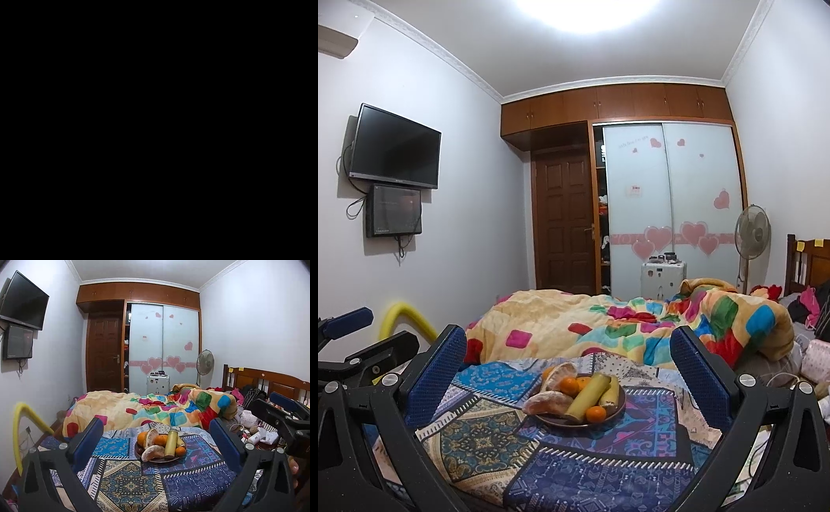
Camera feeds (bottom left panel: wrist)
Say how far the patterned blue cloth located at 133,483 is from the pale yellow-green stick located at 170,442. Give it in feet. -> ~0.6 feet
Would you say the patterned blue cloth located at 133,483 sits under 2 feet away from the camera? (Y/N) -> Y
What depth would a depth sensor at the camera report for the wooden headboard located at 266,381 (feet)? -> ~3.4 feet
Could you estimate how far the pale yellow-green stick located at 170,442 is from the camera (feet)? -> ~1.3 feet
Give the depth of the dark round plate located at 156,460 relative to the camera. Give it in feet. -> ~1.2 feet
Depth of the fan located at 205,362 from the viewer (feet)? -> ~6.3 feet
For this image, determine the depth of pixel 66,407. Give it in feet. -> ~5.9 feet
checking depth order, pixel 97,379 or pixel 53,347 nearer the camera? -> pixel 53,347
